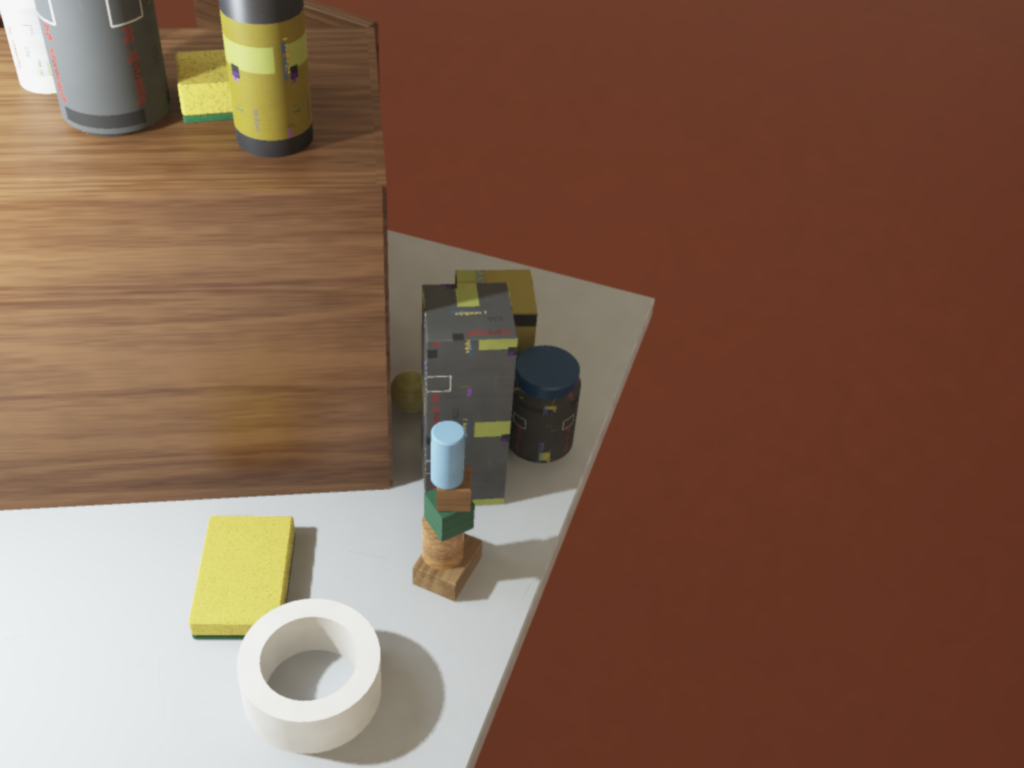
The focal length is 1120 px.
Operator: Distance between the point at (71,496) and the ball at (407,391) please
In centimeters, please.
Robot: 32.5
Operator: From this vantage point, how far off is the point at (16,491), in centimeters?
Robot: 99.9
Operator: Kindly provide the distance between the sponge at (241,574) and the box at (469,378). In centimeters, please.
Robot: 25.6
Operator: how far away is the cylinder at (447,454) from the point at (314,737)
In centimeters, please.
Robot: 23.6
Operator: Give an estimate of the distance between the point at (451,577) and the point at (570,313). In centimeters, please.
Robot: 41.0
